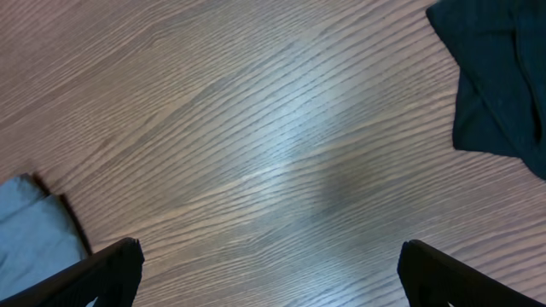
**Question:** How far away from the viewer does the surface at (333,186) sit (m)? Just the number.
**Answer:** 0.323

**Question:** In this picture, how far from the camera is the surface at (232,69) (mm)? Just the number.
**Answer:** 335

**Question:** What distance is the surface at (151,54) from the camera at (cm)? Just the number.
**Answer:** 35.0

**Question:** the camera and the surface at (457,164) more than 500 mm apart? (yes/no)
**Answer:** No

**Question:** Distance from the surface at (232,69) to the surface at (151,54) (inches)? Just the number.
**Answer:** 4.3

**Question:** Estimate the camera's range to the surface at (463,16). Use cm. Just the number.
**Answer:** 28.2

